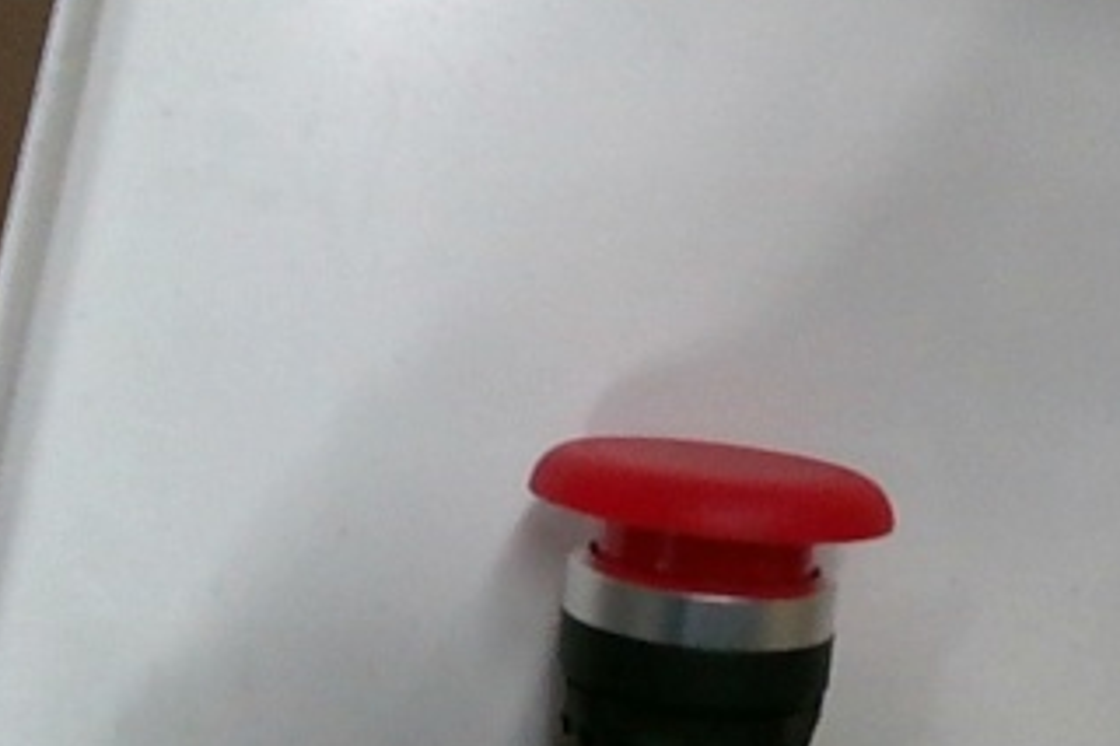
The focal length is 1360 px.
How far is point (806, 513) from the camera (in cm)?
13.2
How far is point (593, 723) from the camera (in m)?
0.137
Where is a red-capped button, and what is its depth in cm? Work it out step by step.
Position in the image: (701, 516)
Opposite edges: (545, 499), (872, 536)
Span in pixels = √((872 - 545)² + (536 - 499)²) = 329 px
True span ≈ 3.3 cm
Distance from the camera = focal length × true span / span in pixels = 1360 × 3.3 / 329 = 13.6 cm
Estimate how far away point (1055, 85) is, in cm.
17.1
